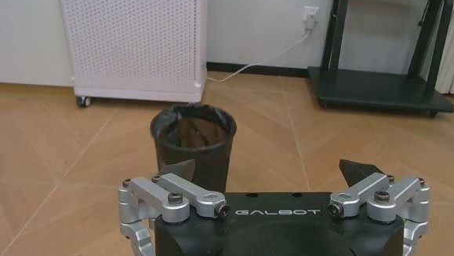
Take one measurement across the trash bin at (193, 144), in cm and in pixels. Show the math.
Real size ≈ 20.3 cm
Opposite edges: (153, 137), (230, 151)
Apparent size = √((230 − 153)² + (151 − 137)²) = 78 px
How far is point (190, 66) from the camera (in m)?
1.326
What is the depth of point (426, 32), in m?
1.685
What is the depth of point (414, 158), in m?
1.252
